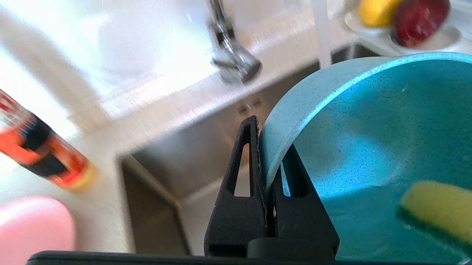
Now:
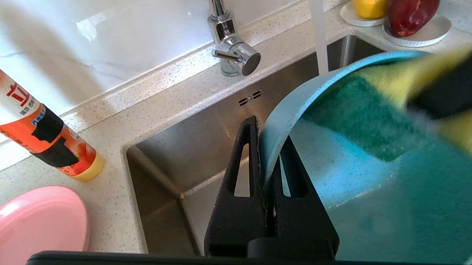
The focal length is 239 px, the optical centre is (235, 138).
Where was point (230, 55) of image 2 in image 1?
[230, 64]
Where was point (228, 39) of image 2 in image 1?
[229, 47]
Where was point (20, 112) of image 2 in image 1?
[8, 123]
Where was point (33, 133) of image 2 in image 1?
[21, 144]
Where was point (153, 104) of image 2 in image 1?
[150, 111]
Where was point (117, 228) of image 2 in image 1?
[108, 244]
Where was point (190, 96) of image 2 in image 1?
[188, 103]
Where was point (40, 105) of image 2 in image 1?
[30, 115]
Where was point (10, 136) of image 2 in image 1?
out of view
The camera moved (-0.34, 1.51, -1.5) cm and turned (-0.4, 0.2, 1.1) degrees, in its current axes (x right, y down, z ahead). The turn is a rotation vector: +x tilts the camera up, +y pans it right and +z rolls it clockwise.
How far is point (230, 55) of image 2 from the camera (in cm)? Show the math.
Match in image 1: (230, 64)
Lens distortion: small
With the camera's turn undone = (230, 64) rotated by (0.4, -0.2, -1.1) degrees = (228, 62)
Parallax in y = 62 − 55 = 7 px, too small to triangulate
Depth ≈ 37.7 cm
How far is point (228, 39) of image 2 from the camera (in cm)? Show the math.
Match in image 1: (229, 47)
Lens distortion: small
With the camera's turn undone = (229, 47) rotated by (0.4, -0.2, -1.1) degrees = (226, 45)
Parallax in y = 45 − 39 = 6 px, too small to triangulate
Depth ≈ 40.5 cm
